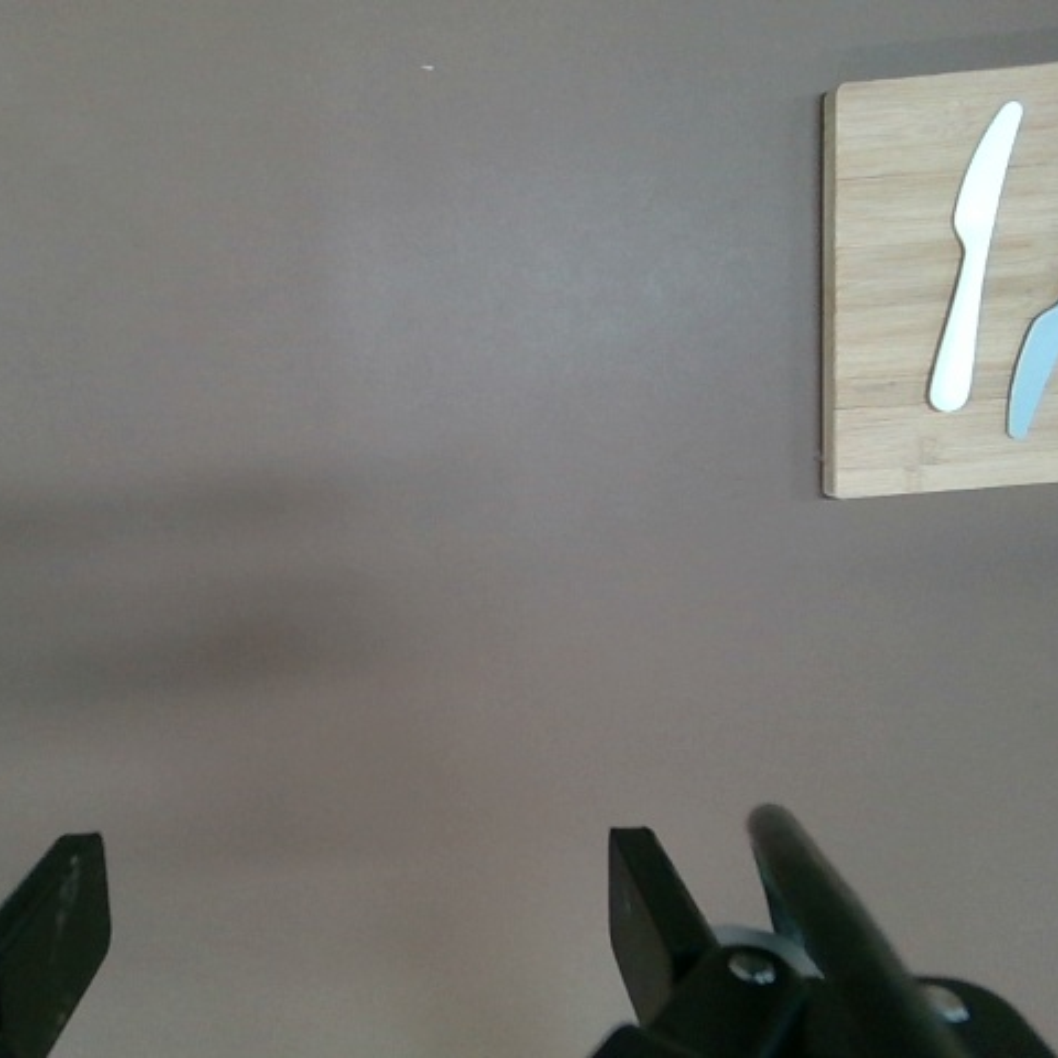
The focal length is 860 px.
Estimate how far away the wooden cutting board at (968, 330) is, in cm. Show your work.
Physical size ~ 23.6 cm
Edge pixels: (968, 73), (968, 488)
Apparent size = 488 - 73 = 415 px
Depth = focal length * physical size / apparent size = 860 * 23.6 / 415 = 48.9 cm
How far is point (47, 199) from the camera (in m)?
0.500
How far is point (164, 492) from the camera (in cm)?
53.2
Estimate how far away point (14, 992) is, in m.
0.115
